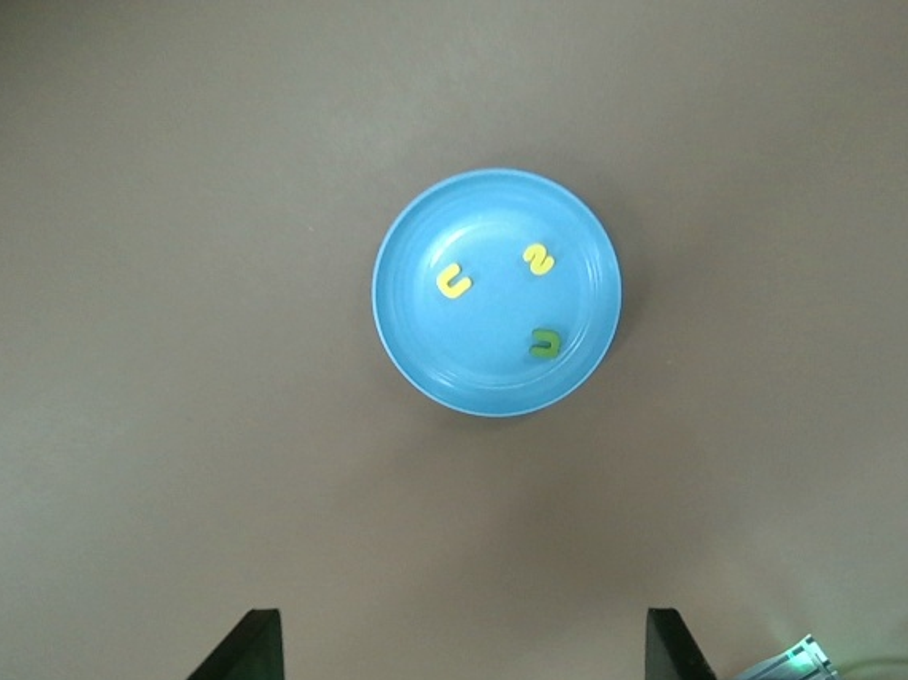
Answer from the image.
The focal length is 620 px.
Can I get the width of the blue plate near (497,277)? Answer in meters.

0.197 m

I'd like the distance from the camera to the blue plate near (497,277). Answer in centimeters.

50.5 cm

